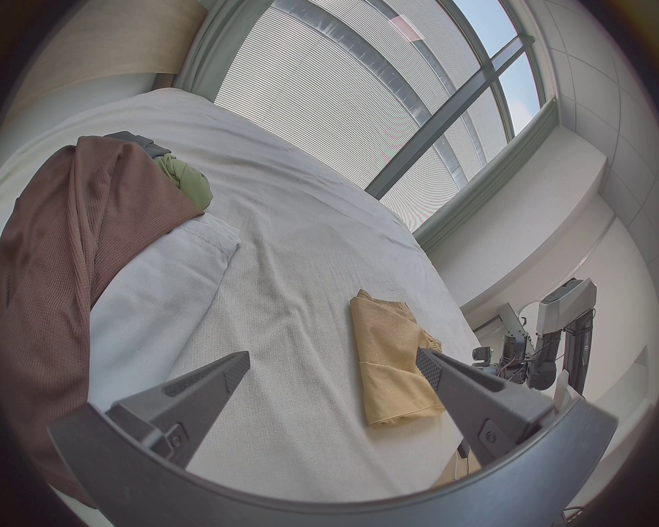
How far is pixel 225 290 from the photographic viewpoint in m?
0.20

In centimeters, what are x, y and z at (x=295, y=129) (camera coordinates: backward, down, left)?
(-98.4, -88.6, 22.4)

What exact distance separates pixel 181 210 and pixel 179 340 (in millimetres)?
155

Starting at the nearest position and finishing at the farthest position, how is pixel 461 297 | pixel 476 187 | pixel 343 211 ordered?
pixel 343 211, pixel 476 187, pixel 461 297

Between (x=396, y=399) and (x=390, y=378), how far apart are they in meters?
0.03

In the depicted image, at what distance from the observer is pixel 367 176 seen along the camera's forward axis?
1.39 m

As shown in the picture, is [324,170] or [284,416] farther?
[324,170]

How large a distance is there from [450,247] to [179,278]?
7.410 feet

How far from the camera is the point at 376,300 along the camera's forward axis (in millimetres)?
391

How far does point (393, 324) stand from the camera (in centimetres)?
31.9

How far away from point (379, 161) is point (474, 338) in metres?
1.44

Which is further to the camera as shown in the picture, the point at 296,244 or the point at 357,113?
the point at 357,113

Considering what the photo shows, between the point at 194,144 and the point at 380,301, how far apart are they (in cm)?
59.3

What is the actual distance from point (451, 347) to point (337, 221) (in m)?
0.58

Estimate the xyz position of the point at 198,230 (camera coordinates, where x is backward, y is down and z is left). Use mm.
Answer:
(-187, -41, 163)

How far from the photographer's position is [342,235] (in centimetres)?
49.4

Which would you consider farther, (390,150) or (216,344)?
(390,150)

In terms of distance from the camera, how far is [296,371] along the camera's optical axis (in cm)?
19.4

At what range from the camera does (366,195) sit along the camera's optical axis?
1191mm

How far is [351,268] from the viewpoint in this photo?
1.383ft

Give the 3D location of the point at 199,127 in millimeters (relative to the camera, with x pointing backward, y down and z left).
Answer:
(-387, -423, 403)

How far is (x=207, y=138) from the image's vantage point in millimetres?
376

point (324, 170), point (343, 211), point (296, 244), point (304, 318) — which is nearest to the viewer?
point (304, 318)
